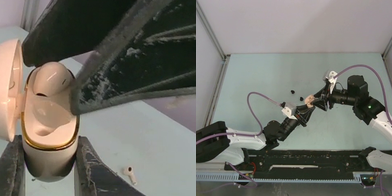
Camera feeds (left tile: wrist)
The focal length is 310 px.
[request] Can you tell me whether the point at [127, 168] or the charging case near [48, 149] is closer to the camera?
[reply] charging case near [48, 149]
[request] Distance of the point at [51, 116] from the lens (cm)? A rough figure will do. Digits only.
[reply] 12
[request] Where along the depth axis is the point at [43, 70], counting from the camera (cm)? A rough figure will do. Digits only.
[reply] 13
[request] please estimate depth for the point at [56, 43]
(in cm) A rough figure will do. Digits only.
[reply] 14
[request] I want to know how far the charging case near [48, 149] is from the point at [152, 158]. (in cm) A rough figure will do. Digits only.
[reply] 46
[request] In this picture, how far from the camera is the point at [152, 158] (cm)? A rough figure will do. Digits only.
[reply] 55
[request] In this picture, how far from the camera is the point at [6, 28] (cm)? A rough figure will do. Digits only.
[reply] 85
